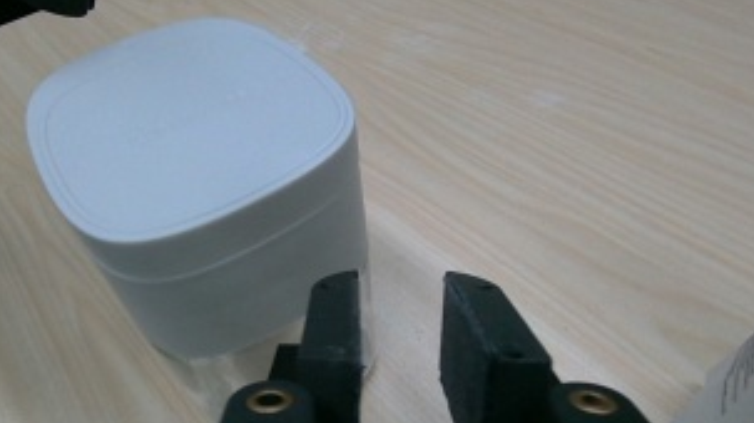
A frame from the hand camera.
the container width (mm): 69
